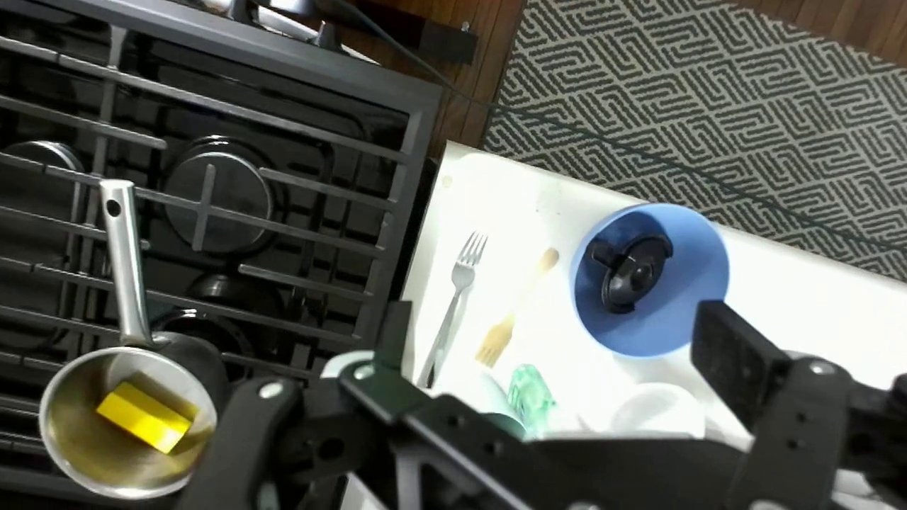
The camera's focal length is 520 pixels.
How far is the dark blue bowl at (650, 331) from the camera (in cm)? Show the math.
Physical span ≈ 18.0 cm
Edge pixels: (597, 341), (697, 212)
Span in the image = √((697 − 597)² + (341 − 212)²) = 163 px
Depth = focal length × physical span / span in the image = 520 × 18.0 / 163 = 57.4 cm
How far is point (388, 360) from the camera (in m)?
0.12
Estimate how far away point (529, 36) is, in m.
1.47
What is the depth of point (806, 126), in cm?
161.9
